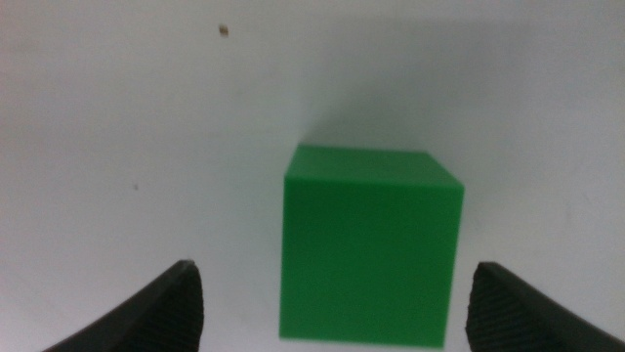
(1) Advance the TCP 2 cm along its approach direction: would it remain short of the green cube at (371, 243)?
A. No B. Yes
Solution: A
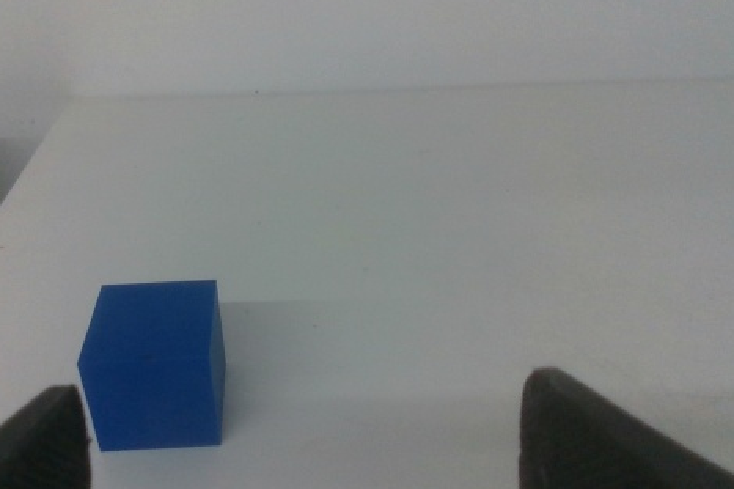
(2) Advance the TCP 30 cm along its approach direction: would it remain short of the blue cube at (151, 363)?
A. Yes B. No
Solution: B
